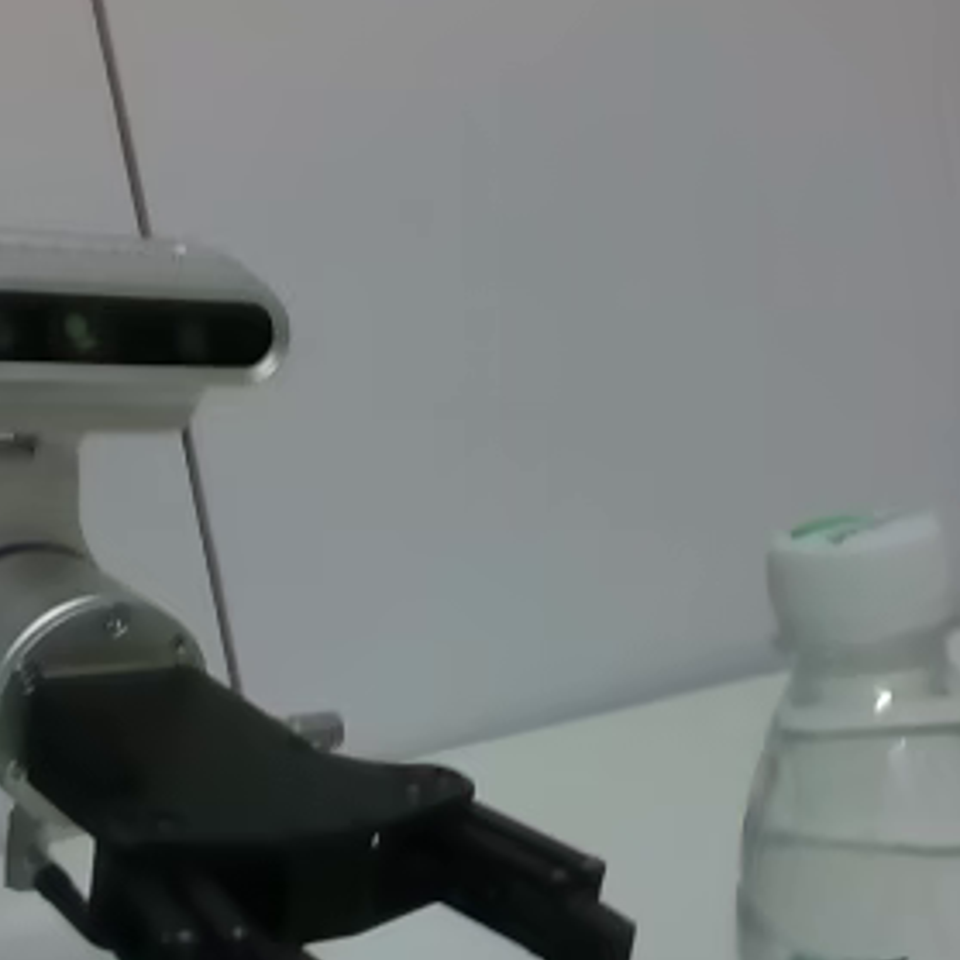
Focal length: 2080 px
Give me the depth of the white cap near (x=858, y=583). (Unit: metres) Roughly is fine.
0.36 metres
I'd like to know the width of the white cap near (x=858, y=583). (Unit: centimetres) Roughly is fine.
3 centimetres
